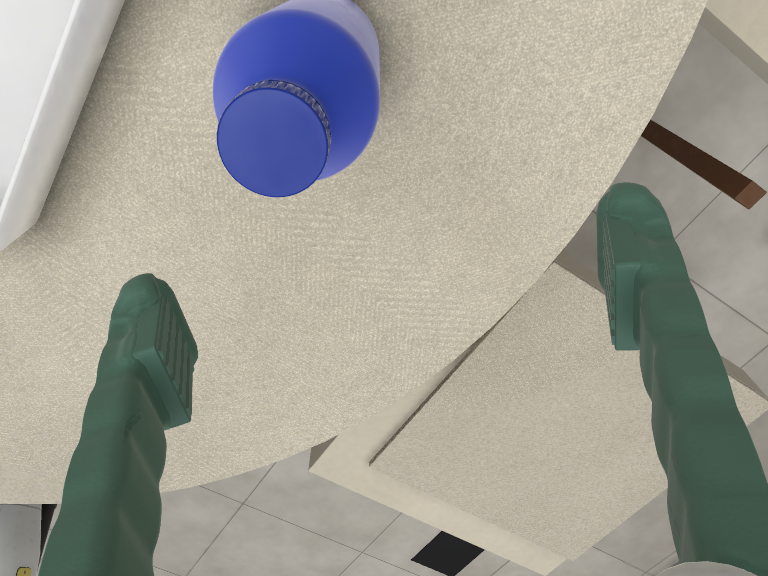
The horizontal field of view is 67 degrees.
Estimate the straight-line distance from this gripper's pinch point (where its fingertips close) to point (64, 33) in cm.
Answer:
34.6

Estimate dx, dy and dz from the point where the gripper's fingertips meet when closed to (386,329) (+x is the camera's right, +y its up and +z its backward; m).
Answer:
(0.002, -0.048, -0.440)

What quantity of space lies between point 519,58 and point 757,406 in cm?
78.5

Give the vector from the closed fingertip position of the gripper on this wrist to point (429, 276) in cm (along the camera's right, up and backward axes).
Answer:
(4.6, 0.8, -40.8)

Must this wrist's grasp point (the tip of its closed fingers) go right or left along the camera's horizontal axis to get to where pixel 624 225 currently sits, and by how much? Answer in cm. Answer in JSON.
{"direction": "right", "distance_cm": 6.1}

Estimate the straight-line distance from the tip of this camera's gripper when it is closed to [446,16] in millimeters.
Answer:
364

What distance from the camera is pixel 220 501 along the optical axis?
6.034ft

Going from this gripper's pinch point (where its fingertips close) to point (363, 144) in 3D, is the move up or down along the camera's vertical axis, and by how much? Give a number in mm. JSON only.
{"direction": "up", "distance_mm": 76}

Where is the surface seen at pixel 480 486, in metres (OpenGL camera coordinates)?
(0.173, -0.356, -1.037)

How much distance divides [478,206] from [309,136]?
12.92 inches

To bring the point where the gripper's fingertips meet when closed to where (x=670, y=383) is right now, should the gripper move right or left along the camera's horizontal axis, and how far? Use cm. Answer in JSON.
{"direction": "right", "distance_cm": 4.9}

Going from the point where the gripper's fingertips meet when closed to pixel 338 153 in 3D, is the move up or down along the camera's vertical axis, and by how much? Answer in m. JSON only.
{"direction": "up", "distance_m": 0.066}

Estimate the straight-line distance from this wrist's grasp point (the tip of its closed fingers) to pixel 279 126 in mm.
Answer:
100

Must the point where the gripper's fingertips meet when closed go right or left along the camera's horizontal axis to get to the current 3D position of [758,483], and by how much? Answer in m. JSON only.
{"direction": "right", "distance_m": 0.051}

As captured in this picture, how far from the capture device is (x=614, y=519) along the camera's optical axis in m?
1.085

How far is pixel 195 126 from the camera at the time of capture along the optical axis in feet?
1.667

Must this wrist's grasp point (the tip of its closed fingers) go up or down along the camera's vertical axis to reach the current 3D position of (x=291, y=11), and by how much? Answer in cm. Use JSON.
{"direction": "up", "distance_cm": 13.7}

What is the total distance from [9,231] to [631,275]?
1.695ft

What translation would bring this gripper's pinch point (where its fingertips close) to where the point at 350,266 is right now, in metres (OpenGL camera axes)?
(-0.034, 0.018, -0.402)

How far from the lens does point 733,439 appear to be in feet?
0.282
